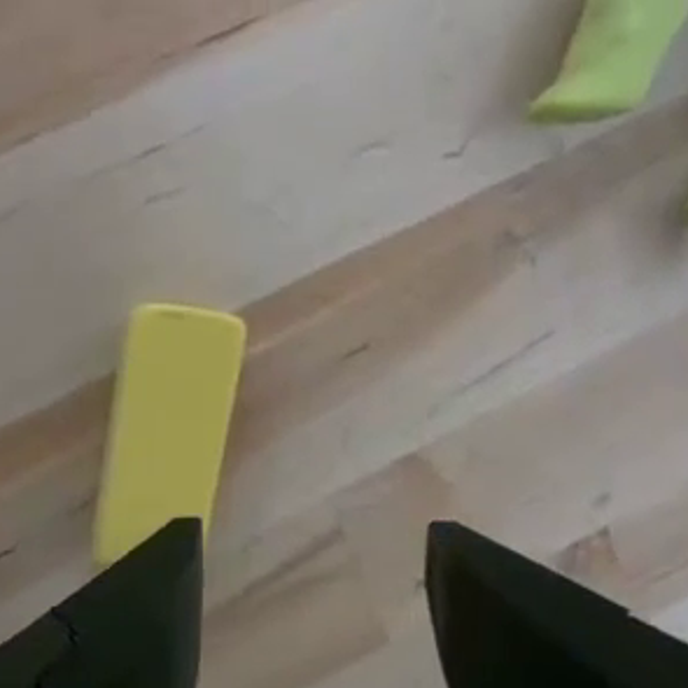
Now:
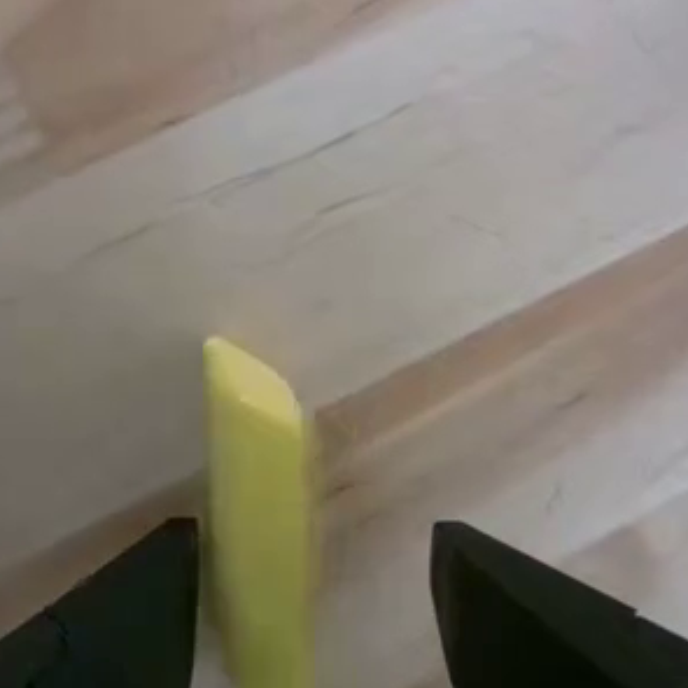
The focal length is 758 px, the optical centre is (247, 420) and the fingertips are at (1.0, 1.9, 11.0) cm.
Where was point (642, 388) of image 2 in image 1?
[411, 341]
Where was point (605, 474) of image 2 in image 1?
[390, 411]
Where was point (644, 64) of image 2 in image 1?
[380, 96]
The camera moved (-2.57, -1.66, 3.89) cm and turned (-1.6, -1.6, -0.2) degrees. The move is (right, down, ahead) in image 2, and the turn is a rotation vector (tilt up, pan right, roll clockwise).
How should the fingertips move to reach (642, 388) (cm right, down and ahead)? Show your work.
Same point in image 1: (411, 341)
Lens distortion: small
With the camera's turn undone = (411, 341) rotated by (1.6, 1.6, 0.2) degrees = (434, 320)
Shift in x = 434 − 642 = -208 px
Pixels from centre = 434 − 247 = 187 px
Depth = (focal length × move right − pixels from centre × move ahead) / shift = (758 × (-2.57) − 187 × 3.89) / (-208) = (-1948.06 − 727.43) / (-208) = -2675.49 / (-208) = 12.9 cm
Right of the camera = (x − centre x) × depth / focal length = (642 − 247) × 12.9 / 758 = 6.7 cm
Down from the camera = (y − centre y) × depth / focal length = (388 − 420) × 12.9 / 758 = -0.5 cm
Offset = (right, down, depth) − fingertips = (6.7, -0.5, 12.9) − (1.0, 1.9, 11.0) = (5.7, -2.4, 1.9) cm
Would the fingertips close on that exact spot? no
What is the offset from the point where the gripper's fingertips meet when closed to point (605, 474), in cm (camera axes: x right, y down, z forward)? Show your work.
Same point in image 1: (390, 411)
Lens distortion: small
With the camera's turn undone = (390, 411) rotated by (1.6, 1.6, 0.2) degrees = (412, 390)
Shift in x = 412 − 605 = -193 px
Pixels from centre = 412 − 247 = 165 px
Depth = (focal length × move right − pixels from centre × move ahead) / shift = (758 × (-2.57) − 165 × 3.89) / (-193) = (-1948.06 − 641.85) / (-193) = -2589.91 / (-193) = 13.4 cm
Right of the camera = (x − centre x) × depth / focal length = (605 − 247) × 13.4 / 758 = 6.3 cm
Down from the camera = (y − centre y) × depth / focal length = (474 − 420) × 13.4 / 758 = 1.0 cm
Offset = (right, down, depth) − fingertips = (6.3, 1.0, 13.4) − (1.0, 1.9, 11.0) = (5.3, -0.9, 2.4) cm
Would the fingertips close on that exact spot? no
